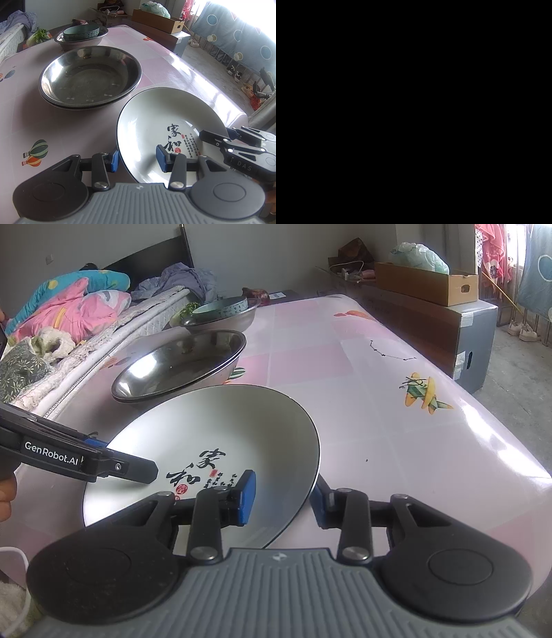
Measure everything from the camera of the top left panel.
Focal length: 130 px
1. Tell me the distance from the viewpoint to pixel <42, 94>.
6 in
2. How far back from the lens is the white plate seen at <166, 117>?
8 in
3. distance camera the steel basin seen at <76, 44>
10 in
